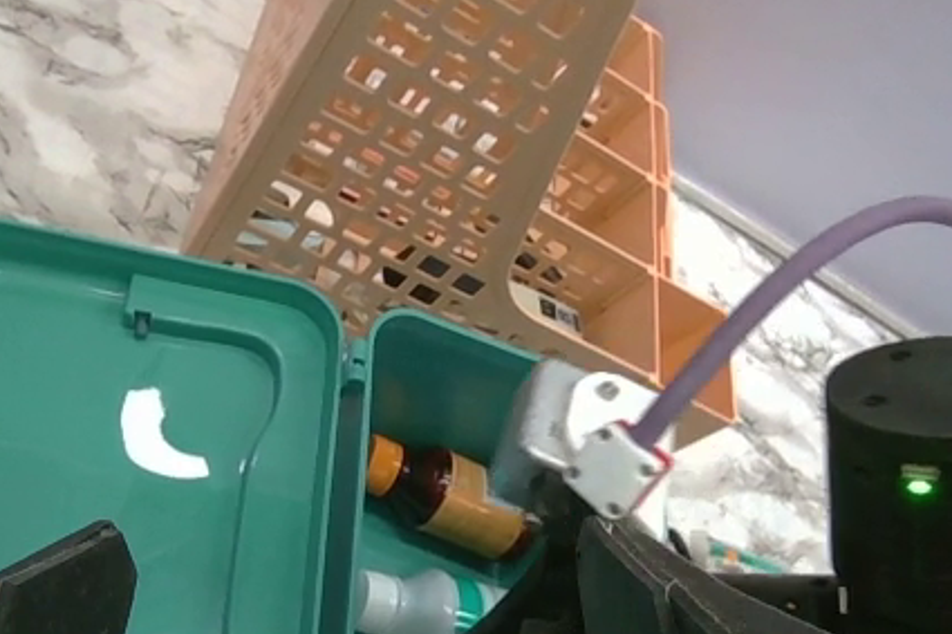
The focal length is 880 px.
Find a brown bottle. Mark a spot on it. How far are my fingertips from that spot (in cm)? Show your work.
Where the fingertips would meet: pixel (353, 538), depth ≈ 14.9 cm
Brown bottle: pixel (435, 489), depth ≈ 44.0 cm
Forward = object depth - fingertip depth = 44.0 - 14.9 = 29.1 cm
Right of the fingertips ≈ 2.7 cm
Down from the fingertips ≈ 1.2 cm
Total distance = sqrt(forward^2 + right^2 + down^2) = sqrt(29.1^2 + 2.7^2 + 1.2^2) = 29.2 cm
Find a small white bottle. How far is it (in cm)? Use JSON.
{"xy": [428, 608], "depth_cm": 40.9}
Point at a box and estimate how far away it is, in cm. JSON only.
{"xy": [70, 381], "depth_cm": 33.3}
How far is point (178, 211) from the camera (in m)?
0.481
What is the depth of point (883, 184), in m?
0.757
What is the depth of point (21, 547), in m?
0.304
